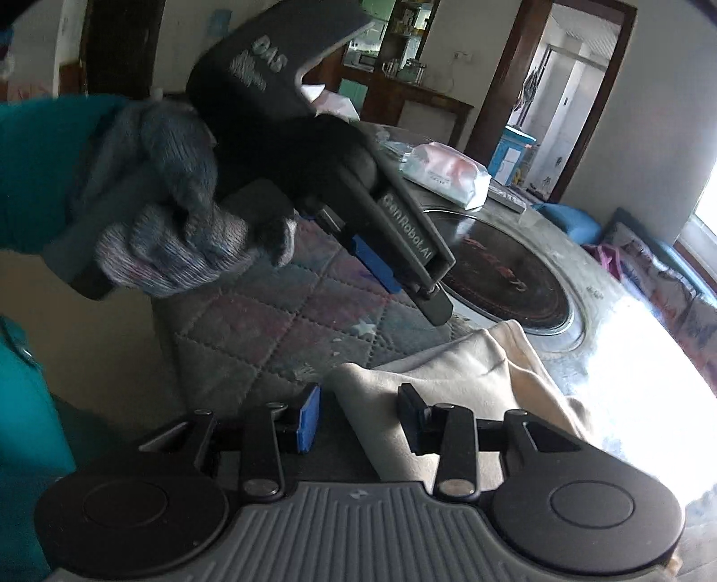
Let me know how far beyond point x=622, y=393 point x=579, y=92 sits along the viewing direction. about 230.4 centimeters
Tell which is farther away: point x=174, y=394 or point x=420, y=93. point x=420, y=93
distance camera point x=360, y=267 about 28.6 centimeters
